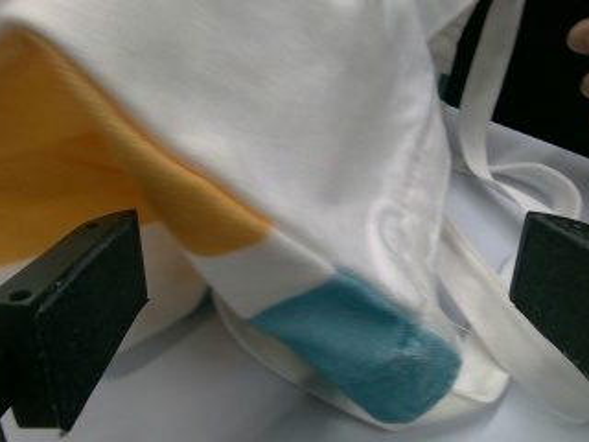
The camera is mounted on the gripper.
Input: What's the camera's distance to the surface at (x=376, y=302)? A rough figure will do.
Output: The surface at (x=376, y=302) sits about 11 cm away.
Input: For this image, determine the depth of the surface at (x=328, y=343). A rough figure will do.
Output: Looks like 12 cm.
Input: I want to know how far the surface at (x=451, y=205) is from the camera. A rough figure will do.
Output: It's about 27 cm away.
